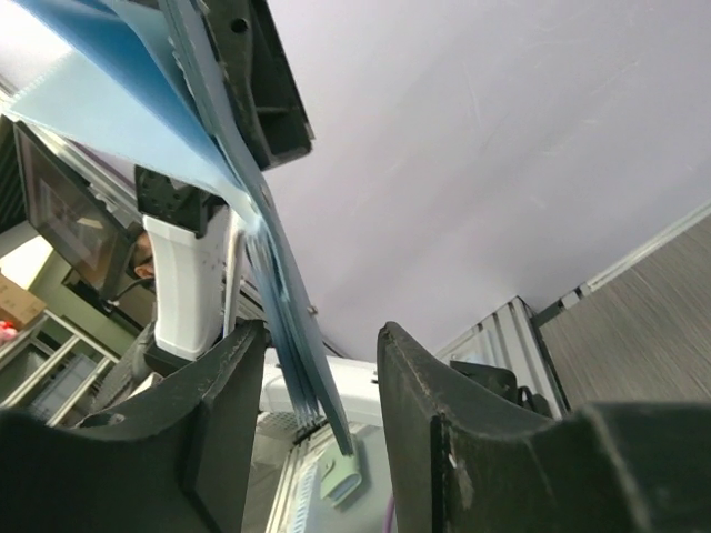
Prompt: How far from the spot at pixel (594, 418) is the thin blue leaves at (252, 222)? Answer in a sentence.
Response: I get 0.109 m.

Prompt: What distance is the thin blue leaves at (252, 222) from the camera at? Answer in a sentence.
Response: The camera is 0.132 m from the thin blue leaves at (252, 222).

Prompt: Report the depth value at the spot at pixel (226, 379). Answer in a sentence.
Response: The spot at pixel (226, 379) sits about 0.093 m away.

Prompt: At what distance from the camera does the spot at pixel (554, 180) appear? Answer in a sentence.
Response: I'd estimate 0.670 m.

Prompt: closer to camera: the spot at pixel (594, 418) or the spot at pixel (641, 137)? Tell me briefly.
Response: The spot at pixel (594, 418), by the look of it.

